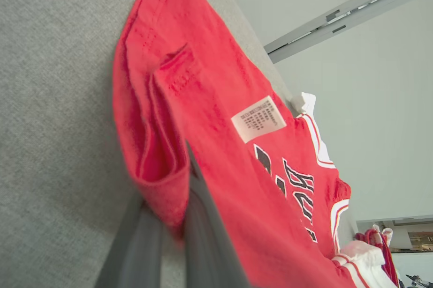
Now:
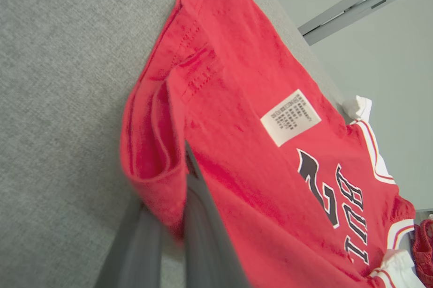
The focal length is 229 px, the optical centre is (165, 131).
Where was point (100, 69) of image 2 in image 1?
[48, 70]
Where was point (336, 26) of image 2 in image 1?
[301, 46]
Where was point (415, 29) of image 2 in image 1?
[370, 54]
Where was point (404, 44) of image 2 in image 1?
[360, 67]
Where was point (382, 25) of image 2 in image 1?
[342, 49]
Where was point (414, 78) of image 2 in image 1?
[367, 99]
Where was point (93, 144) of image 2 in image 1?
[33, 145]
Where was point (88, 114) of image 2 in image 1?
[31, 115]
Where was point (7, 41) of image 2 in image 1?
out of view
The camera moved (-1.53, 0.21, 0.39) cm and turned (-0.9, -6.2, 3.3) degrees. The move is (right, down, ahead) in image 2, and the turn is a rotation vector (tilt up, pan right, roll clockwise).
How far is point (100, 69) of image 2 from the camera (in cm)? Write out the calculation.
Same point in image 1: (48, 70)
Lens distortion: small
Corrected for the turn = (48, 70) rotated by (0.9, 6.2, -3.3) degrees = (74, 75)
Parallax in x = 74 − 100 = -26 px
Pixels from centre = 74 − 165 = -91 px
Depth = (focal length × move right − pixels from centre × move ahead) / parallax = (229 × (-1.53) − (-91) × 0.39) / (-26) = (-350.37 − (-35.49)) / (-26) = -314.88 / (-26) = 12.1 cm
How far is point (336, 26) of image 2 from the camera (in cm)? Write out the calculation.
Same point in image 1: (301, 46)
Lens distortion: too large to triangulate
Depth by eye ≈ 65.8 cm
